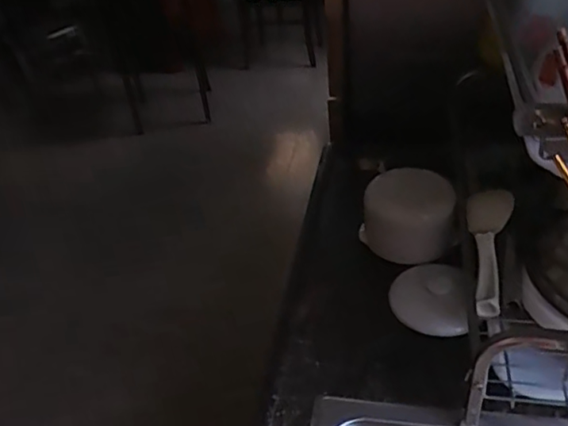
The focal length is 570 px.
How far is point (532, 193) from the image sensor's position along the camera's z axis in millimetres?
688

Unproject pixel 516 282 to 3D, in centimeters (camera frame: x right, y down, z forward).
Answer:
(25.7, 7.7, 62.5)

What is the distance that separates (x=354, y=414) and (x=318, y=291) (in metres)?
0.200

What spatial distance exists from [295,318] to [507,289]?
252 mm

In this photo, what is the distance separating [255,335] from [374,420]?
1.558m

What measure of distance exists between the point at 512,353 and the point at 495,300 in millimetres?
58

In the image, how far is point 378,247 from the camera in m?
0.767

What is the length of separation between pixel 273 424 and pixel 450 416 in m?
0.180

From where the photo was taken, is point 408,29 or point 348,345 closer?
point 348,345

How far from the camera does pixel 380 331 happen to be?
0.676 m

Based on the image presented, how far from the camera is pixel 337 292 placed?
0.746m

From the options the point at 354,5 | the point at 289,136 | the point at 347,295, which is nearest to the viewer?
the point at 347,295

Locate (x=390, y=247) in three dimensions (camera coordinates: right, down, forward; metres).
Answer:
(0.142, 0.045, 0.752)

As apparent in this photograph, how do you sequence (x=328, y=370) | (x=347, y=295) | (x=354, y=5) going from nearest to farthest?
(x=328, y=370)
(x=347, y=295)
(x=354, y=5)

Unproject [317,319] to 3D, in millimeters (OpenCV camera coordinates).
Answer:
(42, 131, 702)

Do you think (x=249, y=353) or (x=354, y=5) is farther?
(x=249, y=353)

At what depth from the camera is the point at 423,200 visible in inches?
28.23

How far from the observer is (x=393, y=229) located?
28.86 inches

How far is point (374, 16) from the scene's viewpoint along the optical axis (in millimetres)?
1001

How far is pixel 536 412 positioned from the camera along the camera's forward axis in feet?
1.839

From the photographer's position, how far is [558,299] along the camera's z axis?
0.626 m

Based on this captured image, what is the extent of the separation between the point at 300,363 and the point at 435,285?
0.616 feet

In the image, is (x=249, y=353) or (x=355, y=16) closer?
(x=355, y=16)
